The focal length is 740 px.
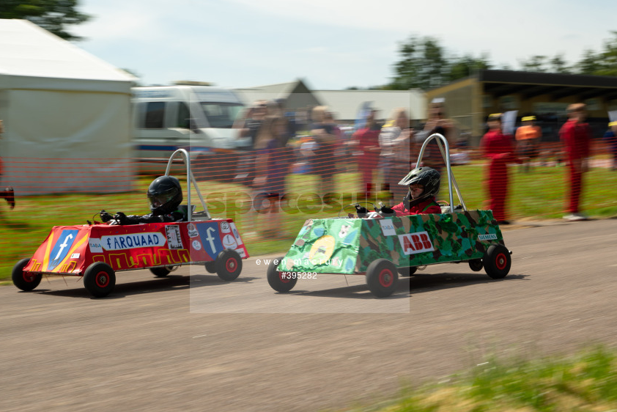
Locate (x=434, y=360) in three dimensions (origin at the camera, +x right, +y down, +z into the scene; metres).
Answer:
(0.85, 1.04, 5.05)

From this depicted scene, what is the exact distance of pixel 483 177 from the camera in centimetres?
1705

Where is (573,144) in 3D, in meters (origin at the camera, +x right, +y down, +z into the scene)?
(5.31, -1.24, 14.95)

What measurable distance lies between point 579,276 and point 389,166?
5.60 metres

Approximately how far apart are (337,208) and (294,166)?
1.12 metres

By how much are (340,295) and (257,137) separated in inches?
234

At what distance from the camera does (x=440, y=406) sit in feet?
12.8

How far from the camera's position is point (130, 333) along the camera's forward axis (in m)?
6.35

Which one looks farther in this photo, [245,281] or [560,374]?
[245,281]

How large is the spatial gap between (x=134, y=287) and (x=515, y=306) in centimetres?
469

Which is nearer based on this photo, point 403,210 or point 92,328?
point 92,328

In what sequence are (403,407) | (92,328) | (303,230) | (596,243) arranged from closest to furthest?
(403,407) < (92,328) < (303,230) < (596,243)

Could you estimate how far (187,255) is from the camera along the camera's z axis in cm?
929

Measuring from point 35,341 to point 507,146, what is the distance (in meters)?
10.6

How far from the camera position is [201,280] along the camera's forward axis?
9676 millimetres

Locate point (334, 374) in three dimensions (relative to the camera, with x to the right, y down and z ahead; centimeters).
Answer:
(17, 109, 480)

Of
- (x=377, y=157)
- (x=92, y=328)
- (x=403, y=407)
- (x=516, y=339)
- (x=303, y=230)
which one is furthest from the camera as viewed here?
(x=377, y=157)

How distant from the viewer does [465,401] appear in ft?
12.9

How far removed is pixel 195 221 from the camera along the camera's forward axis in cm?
961

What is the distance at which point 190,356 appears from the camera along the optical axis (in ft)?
17.9

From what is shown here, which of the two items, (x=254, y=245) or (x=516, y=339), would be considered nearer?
(x=516, y=339)

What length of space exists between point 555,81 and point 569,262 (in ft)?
85.6

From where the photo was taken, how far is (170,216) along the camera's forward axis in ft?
31.4
